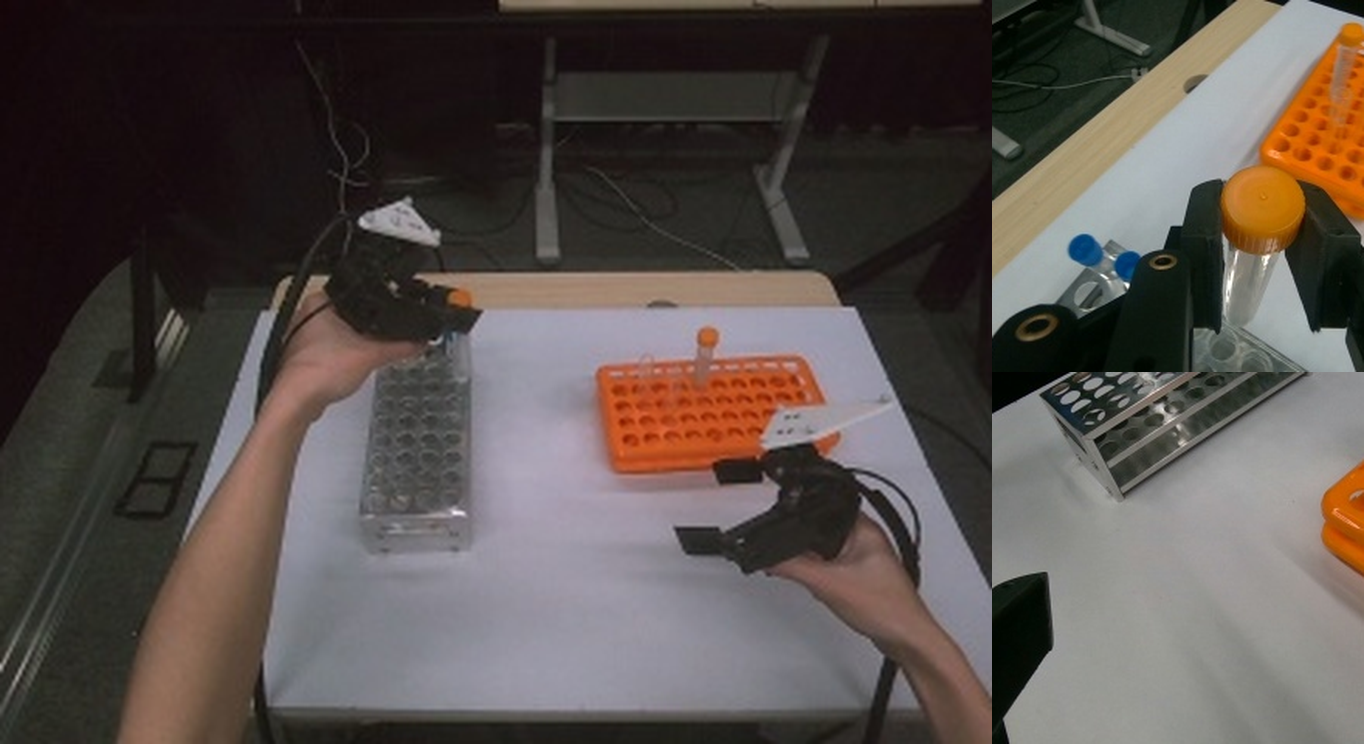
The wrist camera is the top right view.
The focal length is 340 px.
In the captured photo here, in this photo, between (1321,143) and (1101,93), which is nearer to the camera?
(1321,143)

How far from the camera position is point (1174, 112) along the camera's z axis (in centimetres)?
43.0

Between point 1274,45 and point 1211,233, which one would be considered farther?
point 1274,45

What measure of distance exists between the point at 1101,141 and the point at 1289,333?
31.6 cm

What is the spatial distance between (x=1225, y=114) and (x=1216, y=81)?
6.3 centimetres

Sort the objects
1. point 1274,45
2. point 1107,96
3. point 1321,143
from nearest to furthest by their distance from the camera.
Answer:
point 1321,143 < point 1274,45 < point 1107,96

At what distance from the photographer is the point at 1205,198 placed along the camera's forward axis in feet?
0.306

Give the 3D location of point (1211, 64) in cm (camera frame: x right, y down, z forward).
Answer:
(5.1, -18.4, 50.8)

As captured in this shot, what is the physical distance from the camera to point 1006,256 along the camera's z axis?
1.230 feet

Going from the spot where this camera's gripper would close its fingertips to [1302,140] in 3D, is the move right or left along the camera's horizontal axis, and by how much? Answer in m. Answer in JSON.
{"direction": "right", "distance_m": 0.097}

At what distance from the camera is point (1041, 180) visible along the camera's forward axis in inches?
16.78

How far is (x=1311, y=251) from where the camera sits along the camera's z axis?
76 millimetres

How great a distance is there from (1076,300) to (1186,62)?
0.393m

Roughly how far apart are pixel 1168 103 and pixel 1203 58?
0.107 metres

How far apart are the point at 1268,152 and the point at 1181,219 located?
0.358 feet

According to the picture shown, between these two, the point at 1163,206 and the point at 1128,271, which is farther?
the point at 1163,206

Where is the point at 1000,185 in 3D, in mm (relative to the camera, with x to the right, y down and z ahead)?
(-633, -3, 1309)

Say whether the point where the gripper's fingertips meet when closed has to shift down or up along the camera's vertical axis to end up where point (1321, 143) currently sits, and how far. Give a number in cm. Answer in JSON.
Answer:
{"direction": "up", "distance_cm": 4.9}

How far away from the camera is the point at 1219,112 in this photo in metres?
0.419

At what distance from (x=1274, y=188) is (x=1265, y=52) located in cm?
44.4

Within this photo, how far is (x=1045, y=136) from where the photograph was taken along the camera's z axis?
4.636 feet

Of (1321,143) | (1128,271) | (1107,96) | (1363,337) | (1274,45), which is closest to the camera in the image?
(1363,337)

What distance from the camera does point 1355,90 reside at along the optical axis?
0.344 metres

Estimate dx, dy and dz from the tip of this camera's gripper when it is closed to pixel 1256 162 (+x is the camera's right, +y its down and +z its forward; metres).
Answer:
(0.063, -0.034, 0.258)

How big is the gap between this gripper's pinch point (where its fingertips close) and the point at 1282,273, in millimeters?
211

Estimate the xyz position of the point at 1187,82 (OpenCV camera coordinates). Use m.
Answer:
(0.016, -0.150, 0.491)

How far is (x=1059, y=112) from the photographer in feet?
4.862
